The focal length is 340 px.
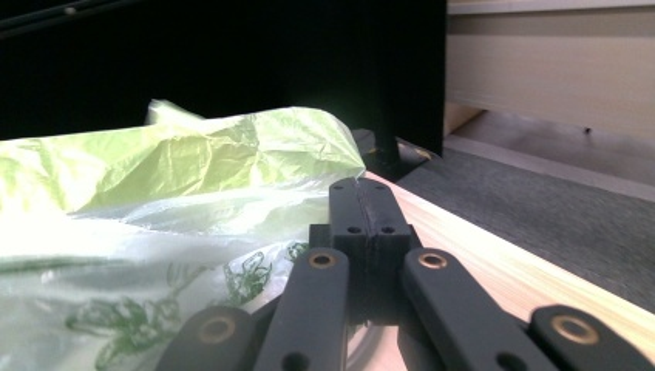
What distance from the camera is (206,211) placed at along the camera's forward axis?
16.4cm

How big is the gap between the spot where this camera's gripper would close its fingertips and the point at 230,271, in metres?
0.057

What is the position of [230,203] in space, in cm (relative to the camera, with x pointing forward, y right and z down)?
(16.6, -4.7, 0.9)

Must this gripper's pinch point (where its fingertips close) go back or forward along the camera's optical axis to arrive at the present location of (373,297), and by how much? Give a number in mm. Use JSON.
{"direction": "back", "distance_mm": 29}

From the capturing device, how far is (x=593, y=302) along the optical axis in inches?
13.85

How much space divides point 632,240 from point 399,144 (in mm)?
1056

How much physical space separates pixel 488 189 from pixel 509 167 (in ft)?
0.639

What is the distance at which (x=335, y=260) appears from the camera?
0.073 m

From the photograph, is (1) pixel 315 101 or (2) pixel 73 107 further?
(1) pixel 315 101

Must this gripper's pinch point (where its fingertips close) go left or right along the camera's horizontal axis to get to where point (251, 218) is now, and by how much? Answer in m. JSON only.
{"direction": "left", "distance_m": 0.044}

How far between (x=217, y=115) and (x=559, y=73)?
132.2cm

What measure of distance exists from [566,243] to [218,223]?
136.7cm

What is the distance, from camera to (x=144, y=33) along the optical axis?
3.440ft

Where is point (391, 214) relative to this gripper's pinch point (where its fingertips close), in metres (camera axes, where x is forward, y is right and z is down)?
(-0.020, 0.009, 0.002)

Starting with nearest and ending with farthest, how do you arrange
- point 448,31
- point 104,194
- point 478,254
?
point 104,194
point 478,254
point 448,31

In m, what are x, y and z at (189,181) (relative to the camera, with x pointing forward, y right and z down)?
(0.181, -0.074, -0.002)

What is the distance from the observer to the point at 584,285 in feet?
1.211

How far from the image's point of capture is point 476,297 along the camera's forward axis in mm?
60

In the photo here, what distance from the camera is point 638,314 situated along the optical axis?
0.333m

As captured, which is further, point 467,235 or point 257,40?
point 257,40

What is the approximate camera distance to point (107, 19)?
0.976m

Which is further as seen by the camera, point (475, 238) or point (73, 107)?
point (73, 107)

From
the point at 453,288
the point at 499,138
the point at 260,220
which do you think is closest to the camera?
the point at 453,288

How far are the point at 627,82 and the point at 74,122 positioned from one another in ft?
5.881

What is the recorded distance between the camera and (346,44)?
1.573 m

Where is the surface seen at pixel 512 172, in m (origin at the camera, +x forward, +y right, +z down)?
(1.546, 0.858, -0.056)

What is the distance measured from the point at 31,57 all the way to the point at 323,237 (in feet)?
3.963
